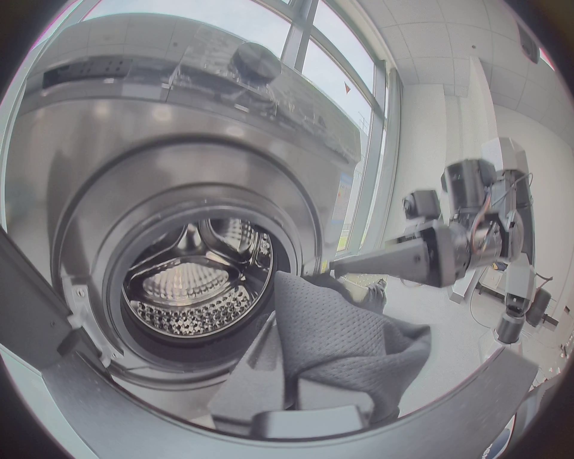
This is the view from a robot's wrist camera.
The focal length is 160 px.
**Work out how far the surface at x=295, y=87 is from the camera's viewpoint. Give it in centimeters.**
17.0 centimetres.

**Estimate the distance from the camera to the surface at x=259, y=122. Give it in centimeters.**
16.6 centimetres.

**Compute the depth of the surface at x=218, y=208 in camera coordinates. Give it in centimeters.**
16.7 centimetres.

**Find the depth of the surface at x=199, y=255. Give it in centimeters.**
43.0 centimetres.

